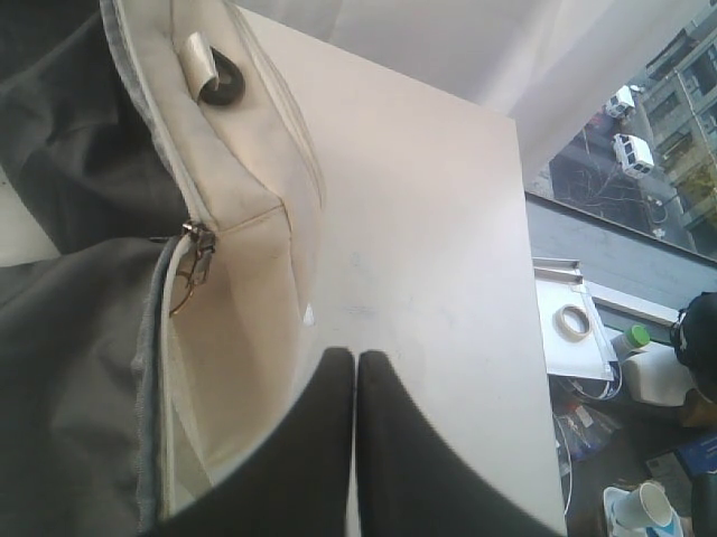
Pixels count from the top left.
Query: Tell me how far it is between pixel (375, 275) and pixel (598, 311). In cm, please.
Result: Approximately 132.9 cm.
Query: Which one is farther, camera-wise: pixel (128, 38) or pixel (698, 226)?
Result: Pixel (698, 226).
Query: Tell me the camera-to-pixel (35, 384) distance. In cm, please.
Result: Approximately 22.5 cm.
